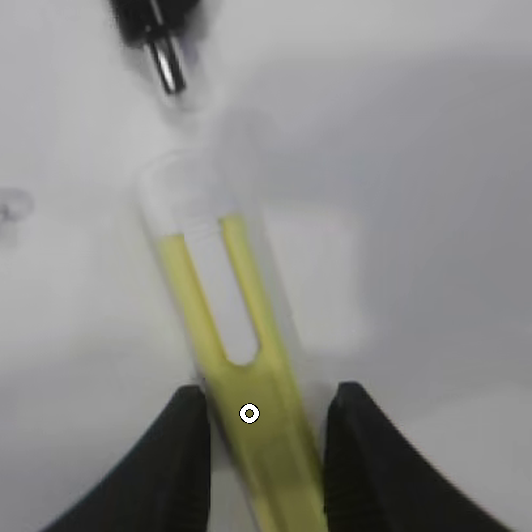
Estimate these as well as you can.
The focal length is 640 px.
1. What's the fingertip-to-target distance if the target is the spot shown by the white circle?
4 mm
